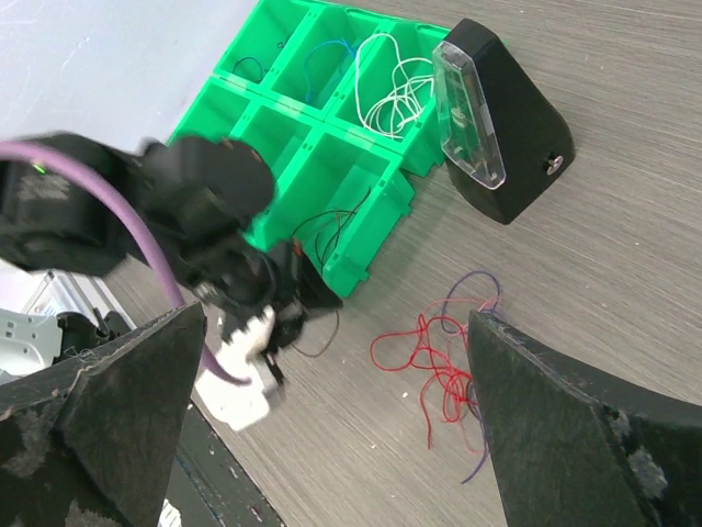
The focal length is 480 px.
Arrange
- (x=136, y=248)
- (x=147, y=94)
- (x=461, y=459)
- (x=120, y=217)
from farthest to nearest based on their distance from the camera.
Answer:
(x=147, y=94)
(x=461, y=459)
(x=136, y=248)
(x=120, y=217)

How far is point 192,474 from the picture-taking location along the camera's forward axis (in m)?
0.57

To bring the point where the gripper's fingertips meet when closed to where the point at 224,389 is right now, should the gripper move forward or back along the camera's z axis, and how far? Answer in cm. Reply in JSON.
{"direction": "forward", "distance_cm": 17.5}

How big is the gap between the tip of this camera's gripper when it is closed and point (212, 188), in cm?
15.7

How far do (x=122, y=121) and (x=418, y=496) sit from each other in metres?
0.74

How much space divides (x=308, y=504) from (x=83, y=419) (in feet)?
1.56

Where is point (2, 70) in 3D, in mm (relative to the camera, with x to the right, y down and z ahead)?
(-491, -271, 653)

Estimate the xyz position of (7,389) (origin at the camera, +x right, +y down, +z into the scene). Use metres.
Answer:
(-0.060, 0.022, 0.081)

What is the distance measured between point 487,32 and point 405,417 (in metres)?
0.35

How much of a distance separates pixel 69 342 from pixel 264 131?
37.0 centimetres

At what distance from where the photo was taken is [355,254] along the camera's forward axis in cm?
51.0

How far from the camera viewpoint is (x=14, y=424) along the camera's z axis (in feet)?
0.21

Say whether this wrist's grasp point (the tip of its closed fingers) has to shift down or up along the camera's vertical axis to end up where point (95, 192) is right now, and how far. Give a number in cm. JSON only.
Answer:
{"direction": "up", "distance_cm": 6.0}

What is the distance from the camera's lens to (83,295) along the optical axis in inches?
30.78

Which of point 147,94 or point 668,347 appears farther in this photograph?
point 147,94

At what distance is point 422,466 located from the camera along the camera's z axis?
45.9 cm

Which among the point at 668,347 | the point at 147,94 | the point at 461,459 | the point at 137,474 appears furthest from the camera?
the point at 147,94

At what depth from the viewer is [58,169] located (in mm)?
274

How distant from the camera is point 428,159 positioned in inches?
21.24

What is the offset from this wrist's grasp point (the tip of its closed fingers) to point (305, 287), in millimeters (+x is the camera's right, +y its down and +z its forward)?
(-35, 4, 275)

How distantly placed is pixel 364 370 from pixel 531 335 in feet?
0.58

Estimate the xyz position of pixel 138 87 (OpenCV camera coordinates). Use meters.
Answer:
(-0.360, -0.298, 0.793)

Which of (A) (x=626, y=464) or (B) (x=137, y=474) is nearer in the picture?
(A) (x=626, y=464)

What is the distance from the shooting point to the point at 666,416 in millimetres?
68

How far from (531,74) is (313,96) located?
0.939ft

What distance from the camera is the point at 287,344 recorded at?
0.37 metres

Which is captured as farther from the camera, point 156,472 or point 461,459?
point 461,459
